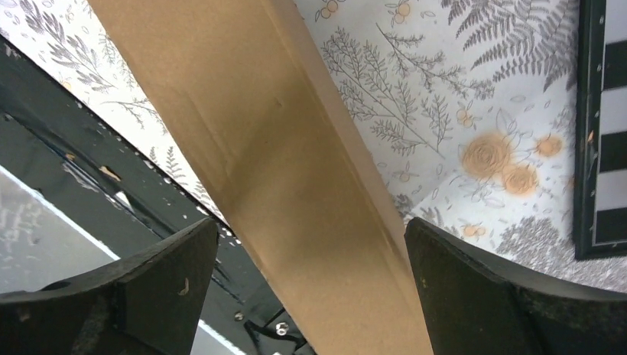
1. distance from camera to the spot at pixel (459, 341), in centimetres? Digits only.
9.4
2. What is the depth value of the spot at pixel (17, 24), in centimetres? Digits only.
31.3
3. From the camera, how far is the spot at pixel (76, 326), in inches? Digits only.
2.4
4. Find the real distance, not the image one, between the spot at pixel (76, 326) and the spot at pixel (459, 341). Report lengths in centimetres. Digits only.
9.4
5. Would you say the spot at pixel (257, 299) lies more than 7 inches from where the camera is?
yes
